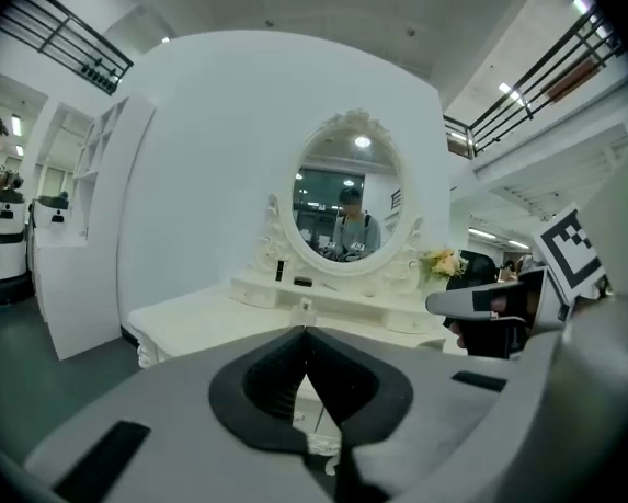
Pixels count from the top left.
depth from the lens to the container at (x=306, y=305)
397mm

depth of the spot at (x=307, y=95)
618mm

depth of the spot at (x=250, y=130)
647mm

